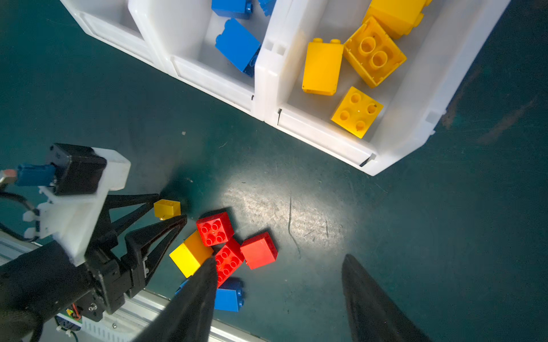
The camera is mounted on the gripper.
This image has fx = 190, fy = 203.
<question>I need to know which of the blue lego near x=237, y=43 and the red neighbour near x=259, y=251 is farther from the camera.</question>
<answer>The red neighbour</answer>
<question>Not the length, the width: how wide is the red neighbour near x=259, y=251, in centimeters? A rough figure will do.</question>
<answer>Approx. 4cm</answer>
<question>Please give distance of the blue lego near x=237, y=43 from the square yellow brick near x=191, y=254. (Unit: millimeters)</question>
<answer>Approx. 239mm</answer>
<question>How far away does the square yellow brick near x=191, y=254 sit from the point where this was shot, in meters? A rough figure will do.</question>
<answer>Approx. 0.25m</answer>
